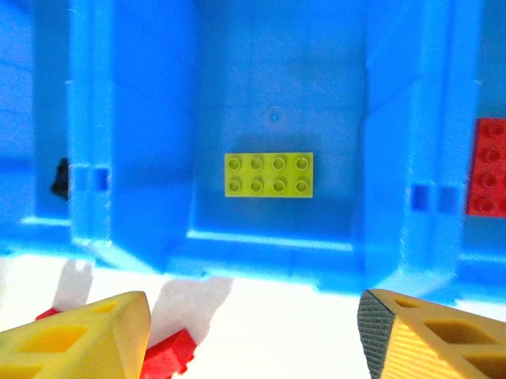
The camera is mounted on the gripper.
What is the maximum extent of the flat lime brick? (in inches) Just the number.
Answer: 2.5
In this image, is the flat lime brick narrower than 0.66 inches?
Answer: Nope.
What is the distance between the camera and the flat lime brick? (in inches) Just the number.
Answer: 8.8
